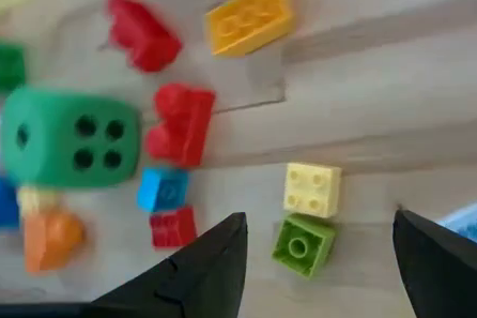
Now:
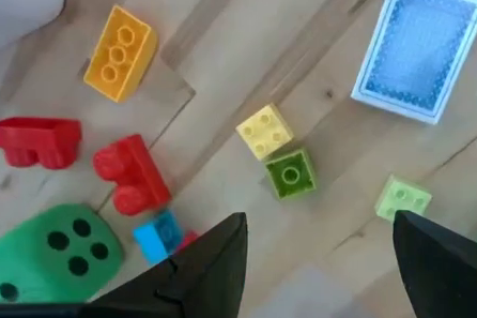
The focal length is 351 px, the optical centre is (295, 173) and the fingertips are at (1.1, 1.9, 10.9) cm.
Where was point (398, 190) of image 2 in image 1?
out of view
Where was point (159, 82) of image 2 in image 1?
[264, 66]
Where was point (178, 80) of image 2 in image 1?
[279, 77]
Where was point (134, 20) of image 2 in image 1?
out of view
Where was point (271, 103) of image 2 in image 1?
[338, 168]
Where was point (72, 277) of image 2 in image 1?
[69, 165]
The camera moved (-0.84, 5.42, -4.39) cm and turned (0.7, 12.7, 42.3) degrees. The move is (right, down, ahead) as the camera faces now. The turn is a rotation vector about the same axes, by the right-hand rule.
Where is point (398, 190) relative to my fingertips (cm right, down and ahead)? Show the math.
Match in image 1: out of view, so can't triangulate
Depth: about 26.5 cm
Right of the camera = (x - centre x) * depth / focal length = (398 - 295) * 26.5 / 351 = 7.8 cm
Down from the camera = (y - centre y) * depth / focal length = (190 - 173) * 26.5 / 351 = 1.3 cm
From the fingertips = (right, down, depth) - fingertips = (7.8, 1.3, 26.5) - (1.1, 1.9, 10.9) = (6.7, -0.6, 15.6) cm
Would the fingertips close on that exact spot? no
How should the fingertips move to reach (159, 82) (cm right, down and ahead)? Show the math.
Match in image 1: (264, 66)
Lens distortion: small
Without the rotation = (264, 66) rotated by (-0.7, -12.7, -42.3) degrees = (122, 144)
Parallax in y = 144 - 82 = 62 px
Pixels from centre = 144 - 173 = -29 px
Depth = (focal length * move down - pixels from centre * move ahead) / parallax = (351 * 5.42 - (-29) * (-4.39)) / 62 = (1902.42 - 127.31) / 62 = 1775.11 / 62 = 28.6 cm
Right of the camera = (x - centre x) * depth / focal length = (159 - 295) * 28.6 / 351 = -11.1 cm
Down from the camera = (y - centre y) * depth / focal length = (82 - 173) * 28.6 / 351 = -7.4 cm
From the fingertips = (right, down, depth) - fingertips = (-11.1, -7.4, 28.6) - (1.1, 1.9, 10.9) = (-12.2, -9.3, 17.7) cm
Would the fingertips close on that exact spot? no
